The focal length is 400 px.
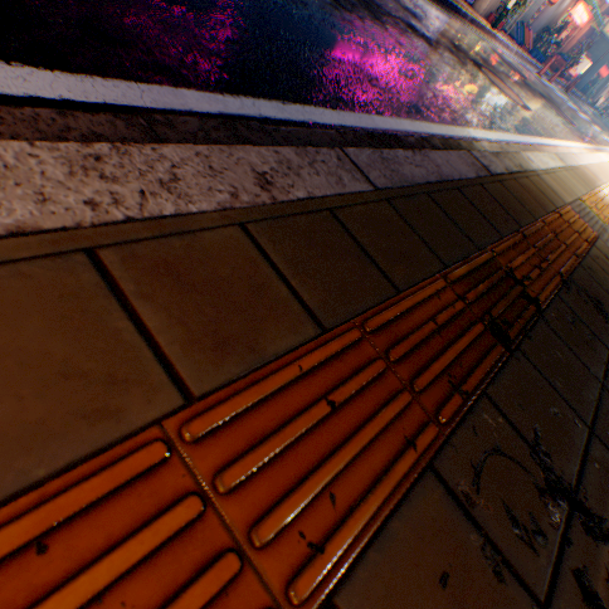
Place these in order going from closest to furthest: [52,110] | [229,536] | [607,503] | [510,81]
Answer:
[229,536], [607,503], [52,110], [510,81]

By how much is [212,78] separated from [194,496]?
1.79 metres

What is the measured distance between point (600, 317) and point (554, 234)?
0.65 m

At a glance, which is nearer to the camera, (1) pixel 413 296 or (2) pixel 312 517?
(2) pixel 312 517

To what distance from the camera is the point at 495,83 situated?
24.6 ft

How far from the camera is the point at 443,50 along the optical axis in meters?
6.38

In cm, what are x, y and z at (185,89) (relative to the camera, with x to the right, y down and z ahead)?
(-46, -83, 164)

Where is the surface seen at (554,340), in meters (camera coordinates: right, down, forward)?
(0.94, 0.14, 1.47)

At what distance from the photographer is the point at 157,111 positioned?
4.77ft

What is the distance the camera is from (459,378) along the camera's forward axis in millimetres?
1021

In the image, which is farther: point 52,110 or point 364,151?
point 364,151

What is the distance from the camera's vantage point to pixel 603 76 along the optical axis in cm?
3787

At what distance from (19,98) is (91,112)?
0.17 metres

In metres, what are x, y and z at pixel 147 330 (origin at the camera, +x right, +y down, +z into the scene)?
(-0.26, 0.04, 0.67)

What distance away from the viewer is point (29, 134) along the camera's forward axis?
1.08m

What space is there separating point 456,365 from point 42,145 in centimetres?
104

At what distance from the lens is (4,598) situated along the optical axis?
1.32ft

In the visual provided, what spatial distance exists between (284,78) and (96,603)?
2.39 meters

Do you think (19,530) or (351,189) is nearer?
(19,530)

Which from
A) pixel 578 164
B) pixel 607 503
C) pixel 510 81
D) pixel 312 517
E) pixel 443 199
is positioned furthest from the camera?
pixel 510 81

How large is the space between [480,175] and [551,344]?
4.08 ft

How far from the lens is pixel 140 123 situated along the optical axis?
4.40ft

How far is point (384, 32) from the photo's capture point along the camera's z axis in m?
4.66
